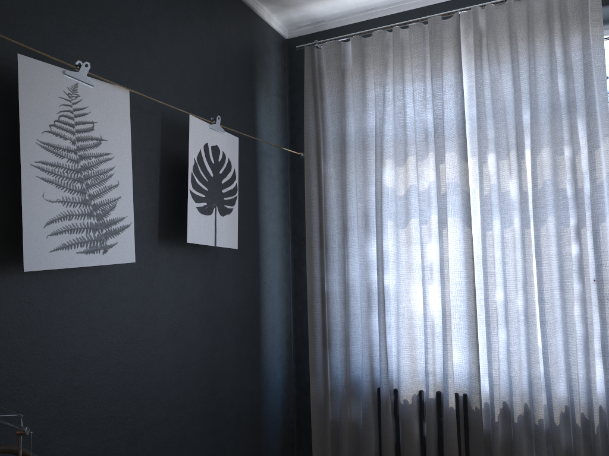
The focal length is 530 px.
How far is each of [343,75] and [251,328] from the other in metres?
1.58

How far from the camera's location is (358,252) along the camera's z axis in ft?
9.91

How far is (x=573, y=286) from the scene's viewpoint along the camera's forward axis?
2.50 metres

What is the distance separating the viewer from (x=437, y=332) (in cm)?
284

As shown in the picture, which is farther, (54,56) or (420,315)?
(420,315)

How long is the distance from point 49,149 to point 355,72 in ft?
6.27

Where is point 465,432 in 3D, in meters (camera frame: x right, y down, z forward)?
(0.83, 1.01, 2.72)

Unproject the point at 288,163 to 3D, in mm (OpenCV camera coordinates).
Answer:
(-102, -474, 3427)

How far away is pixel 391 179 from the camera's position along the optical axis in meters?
2.99

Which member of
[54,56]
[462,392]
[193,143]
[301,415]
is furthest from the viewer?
[301,415]

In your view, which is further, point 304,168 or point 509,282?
point 304,168

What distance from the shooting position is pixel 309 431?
3.25m

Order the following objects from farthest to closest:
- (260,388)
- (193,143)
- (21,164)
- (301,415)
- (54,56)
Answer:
(301,415), (260,388), (193,143), (54,56), (21,164)

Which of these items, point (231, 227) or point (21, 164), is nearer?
point (21, 164)

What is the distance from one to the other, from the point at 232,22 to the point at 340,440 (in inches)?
94.7

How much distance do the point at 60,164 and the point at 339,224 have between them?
168cm

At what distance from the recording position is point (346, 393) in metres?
2.98

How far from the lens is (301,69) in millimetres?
3436

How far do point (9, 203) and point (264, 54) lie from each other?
1985 millimetres

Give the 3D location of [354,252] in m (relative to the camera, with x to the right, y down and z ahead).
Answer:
(0.29, 0.09, 3.05)

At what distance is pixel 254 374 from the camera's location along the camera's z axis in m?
2.90

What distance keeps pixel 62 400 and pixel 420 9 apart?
2767 millimetres

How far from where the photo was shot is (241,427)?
2.76 m
